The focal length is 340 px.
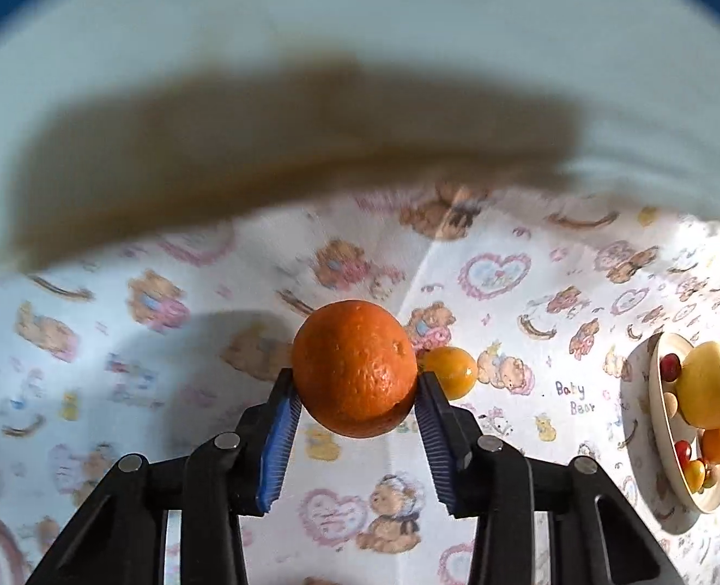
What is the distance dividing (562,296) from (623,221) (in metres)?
0.06

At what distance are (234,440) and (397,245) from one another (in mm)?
92

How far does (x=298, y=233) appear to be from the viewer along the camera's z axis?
12.2cm

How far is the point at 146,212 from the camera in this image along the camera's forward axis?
0.10 m

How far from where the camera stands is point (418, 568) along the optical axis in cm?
10.9

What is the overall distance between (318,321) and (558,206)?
10.5 centimetres

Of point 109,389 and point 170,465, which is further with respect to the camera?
point 109,389

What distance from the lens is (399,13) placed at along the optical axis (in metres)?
0.07

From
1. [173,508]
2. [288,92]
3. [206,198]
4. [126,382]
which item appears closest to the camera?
[173,508]

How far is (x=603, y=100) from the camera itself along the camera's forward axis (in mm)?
86

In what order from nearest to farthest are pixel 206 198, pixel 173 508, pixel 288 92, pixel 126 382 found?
pixel 173 508 < pixel 288 92 < pixel 206 198 < pixel 126 382

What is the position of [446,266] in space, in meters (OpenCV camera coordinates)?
(0.037, -0.011, 0.142)

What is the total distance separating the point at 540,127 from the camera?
0.301 feet

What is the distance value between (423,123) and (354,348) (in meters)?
0.07

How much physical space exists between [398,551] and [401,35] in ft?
0.62

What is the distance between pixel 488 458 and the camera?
0.235 ft

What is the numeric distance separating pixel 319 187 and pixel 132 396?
0.13 m

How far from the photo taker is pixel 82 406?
11.6 cm

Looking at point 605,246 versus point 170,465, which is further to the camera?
point 605,246

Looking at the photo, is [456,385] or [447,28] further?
[456,385]

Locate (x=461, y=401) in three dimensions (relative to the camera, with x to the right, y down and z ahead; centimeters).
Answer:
(5.5, 5.9, 16.9)

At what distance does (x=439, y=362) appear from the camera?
6.13 inches

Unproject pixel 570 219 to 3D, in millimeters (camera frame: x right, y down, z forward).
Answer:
(91, -31, 122)
